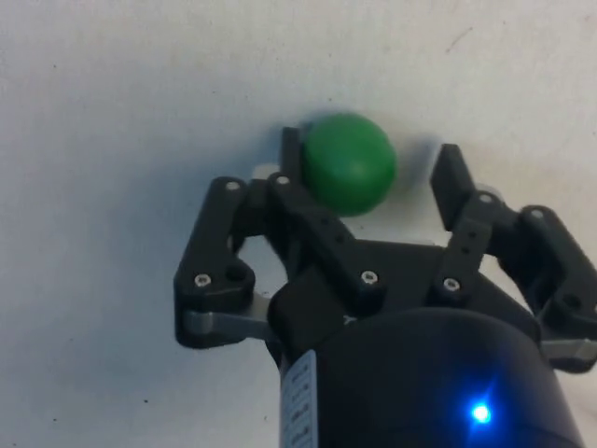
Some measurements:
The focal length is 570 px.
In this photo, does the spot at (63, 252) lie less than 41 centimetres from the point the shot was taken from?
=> Yes.
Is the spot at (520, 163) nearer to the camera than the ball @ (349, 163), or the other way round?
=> The ball @ (349, 163).
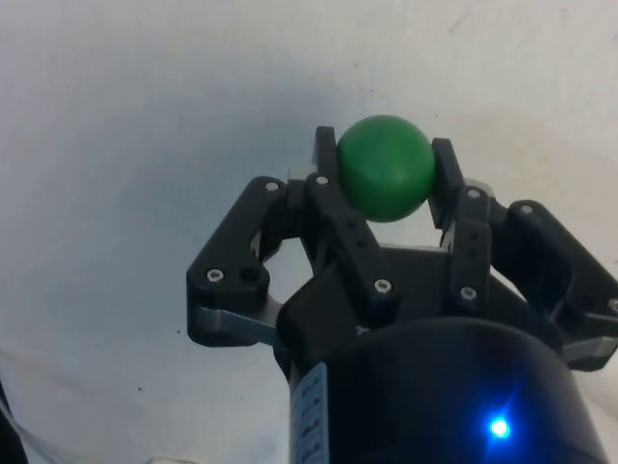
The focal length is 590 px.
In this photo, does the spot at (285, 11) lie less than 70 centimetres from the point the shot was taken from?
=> Yes.
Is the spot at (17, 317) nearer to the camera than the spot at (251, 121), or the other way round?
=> The spot at (251, 121).
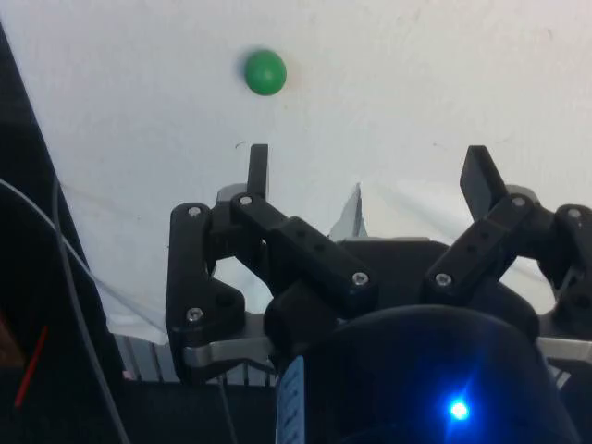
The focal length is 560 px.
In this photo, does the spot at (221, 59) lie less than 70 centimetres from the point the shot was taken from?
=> Yes.
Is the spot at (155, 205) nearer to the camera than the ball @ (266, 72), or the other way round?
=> The ball @ (266, 72).
